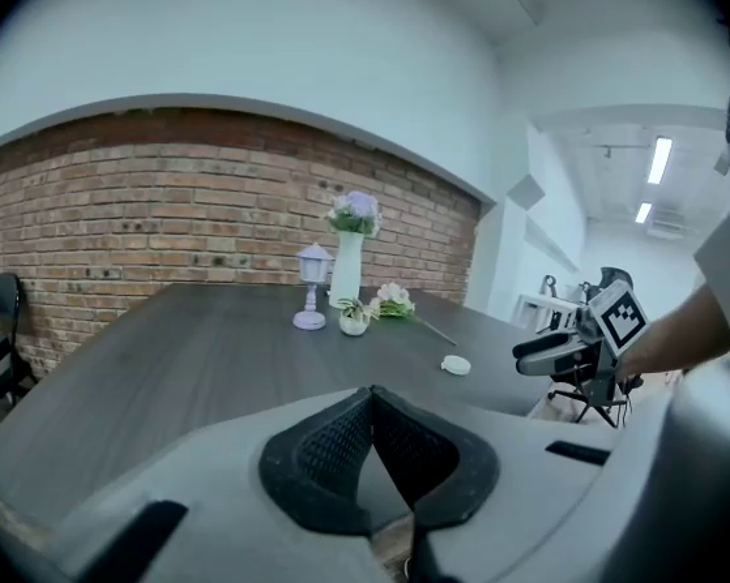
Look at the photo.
> Guess how far the spot at pixel (406, 368) is from the lens.
roughly 33 centimetres
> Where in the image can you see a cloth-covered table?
not found
> Quick one: depth of the dark table at (201, 346)?
roughly 28 centimetres
> How far is the spot at pixel (395, 198) from me, looking through this camera?
roughly 93 centimetres
